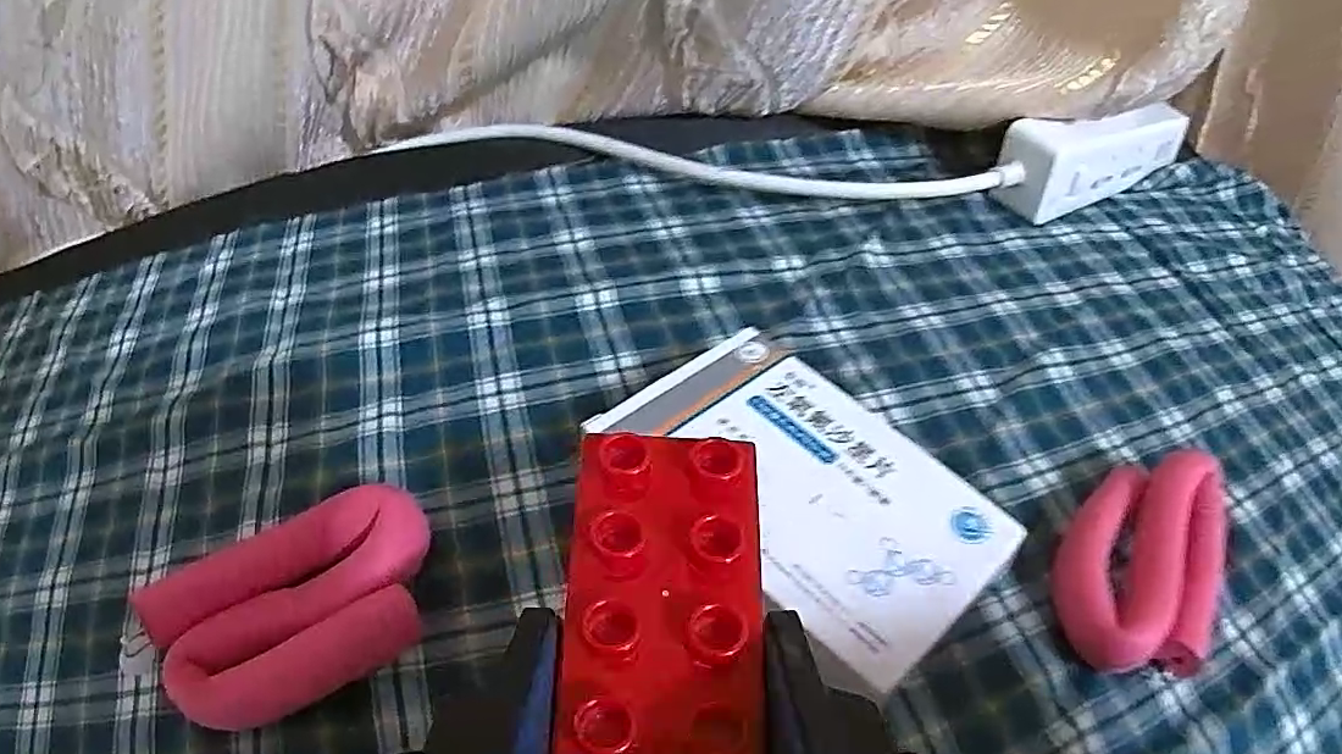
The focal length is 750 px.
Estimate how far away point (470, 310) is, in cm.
25.5
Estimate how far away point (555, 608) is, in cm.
18.0
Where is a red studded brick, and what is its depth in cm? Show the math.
Pixel: (665, 606)
Endpoints: (561, 615), (763, 615)
Apparent span = 763 - 561 = 202 px
True span: about 3.1 cm
Depth = focal length * true span / apparent span = 750 * 3.1 / 202 = 11.5 cm
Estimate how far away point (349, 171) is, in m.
0.323
